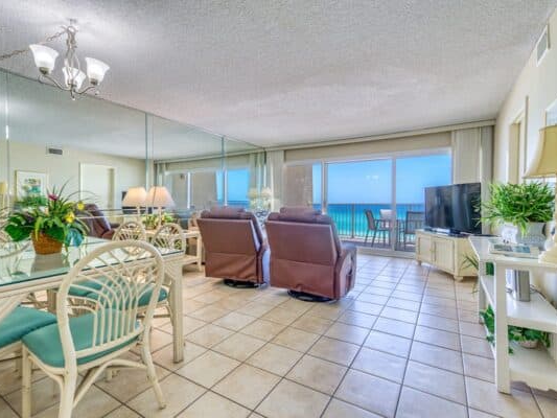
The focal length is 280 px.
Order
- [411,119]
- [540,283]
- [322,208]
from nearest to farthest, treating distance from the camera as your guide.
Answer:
1. [540,283]
2. [411,119]
3. [322,208]

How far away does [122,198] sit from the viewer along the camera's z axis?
4495 mm

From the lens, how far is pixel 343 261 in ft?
9.38

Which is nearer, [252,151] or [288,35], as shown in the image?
[288,35]

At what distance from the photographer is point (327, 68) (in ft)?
9.16

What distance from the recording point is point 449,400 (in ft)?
5.08

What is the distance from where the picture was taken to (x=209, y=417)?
141 cm

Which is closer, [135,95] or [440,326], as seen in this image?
[440,326]

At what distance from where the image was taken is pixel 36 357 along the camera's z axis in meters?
1.22

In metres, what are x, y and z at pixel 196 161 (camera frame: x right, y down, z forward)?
(-1.83, -1.07, 6.35)

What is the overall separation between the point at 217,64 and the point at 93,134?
10.2ft

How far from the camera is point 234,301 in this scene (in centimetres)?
305

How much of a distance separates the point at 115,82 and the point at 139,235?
1840 millimetres

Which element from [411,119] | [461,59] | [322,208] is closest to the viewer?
[461,59]

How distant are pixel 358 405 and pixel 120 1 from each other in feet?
9.19

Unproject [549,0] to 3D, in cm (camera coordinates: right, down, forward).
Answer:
(175, -135, 186)

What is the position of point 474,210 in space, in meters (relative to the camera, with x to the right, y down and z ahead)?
(2.59, 0.02, 3.79)

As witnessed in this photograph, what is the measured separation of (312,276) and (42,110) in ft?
13.7

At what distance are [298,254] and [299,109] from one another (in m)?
2.16

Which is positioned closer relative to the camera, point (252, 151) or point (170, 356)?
point (170, 356)

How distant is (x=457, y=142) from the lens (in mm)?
4825

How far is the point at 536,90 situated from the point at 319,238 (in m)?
2.21

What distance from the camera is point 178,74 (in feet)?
9.65
